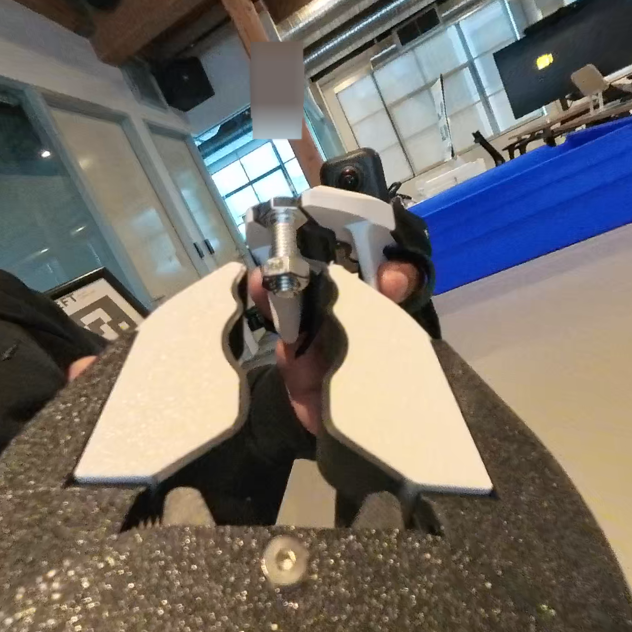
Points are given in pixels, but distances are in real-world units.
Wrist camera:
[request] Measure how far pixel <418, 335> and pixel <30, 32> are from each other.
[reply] About 348.2 cm, straight-line.
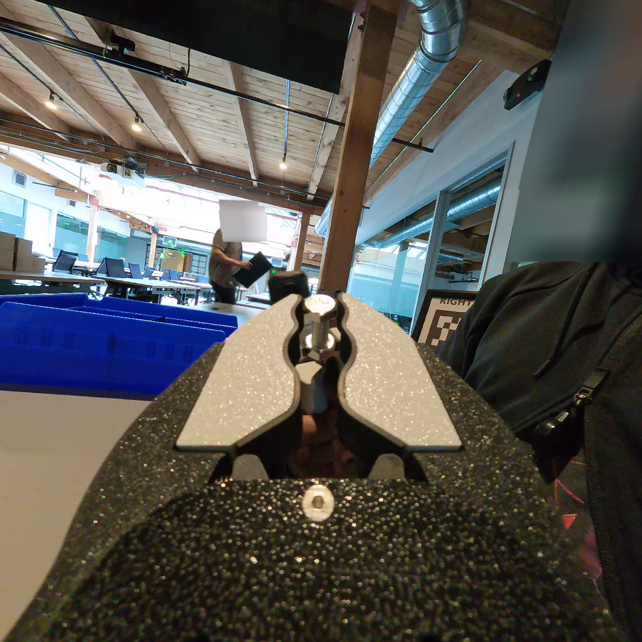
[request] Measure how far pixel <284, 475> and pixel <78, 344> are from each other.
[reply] About 30.7 cm, straight-line.
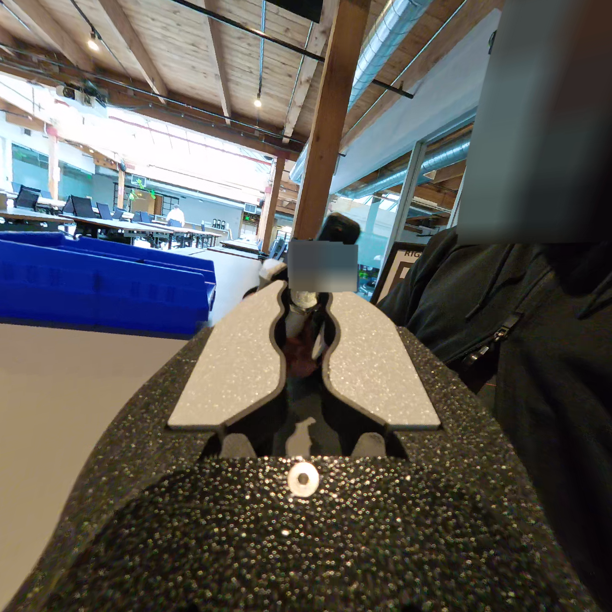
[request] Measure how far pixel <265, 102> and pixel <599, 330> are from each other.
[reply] About 582.7 cm, straight-line.
